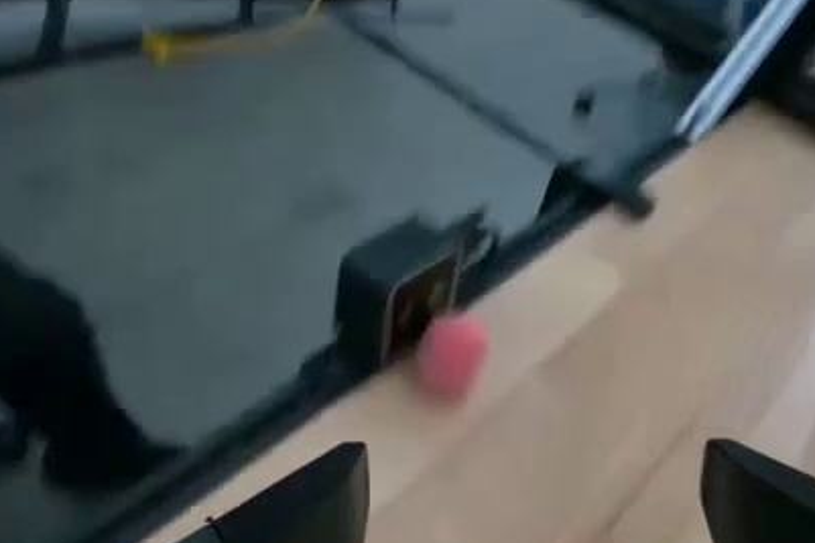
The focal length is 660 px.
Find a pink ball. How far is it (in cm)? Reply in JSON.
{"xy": [456, 344], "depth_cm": 26.8}
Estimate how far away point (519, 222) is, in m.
0.366
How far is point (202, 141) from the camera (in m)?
1.629
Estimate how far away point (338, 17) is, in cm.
220.9
